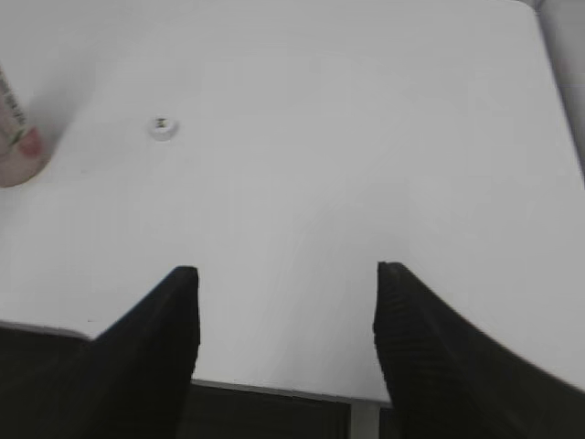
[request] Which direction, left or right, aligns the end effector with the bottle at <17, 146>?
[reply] left
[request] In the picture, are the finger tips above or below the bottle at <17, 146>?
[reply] below
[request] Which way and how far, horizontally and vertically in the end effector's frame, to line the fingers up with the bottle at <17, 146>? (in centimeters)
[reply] left: 23.8; down: 4.9
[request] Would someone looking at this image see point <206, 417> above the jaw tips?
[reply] no
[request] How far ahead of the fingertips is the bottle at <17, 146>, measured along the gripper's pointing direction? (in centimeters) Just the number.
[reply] 29.6
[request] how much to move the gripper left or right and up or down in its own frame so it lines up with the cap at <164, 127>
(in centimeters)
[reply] left: 12.8; down: 5.3
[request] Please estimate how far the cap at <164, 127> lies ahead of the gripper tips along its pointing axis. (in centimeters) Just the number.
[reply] 37.6
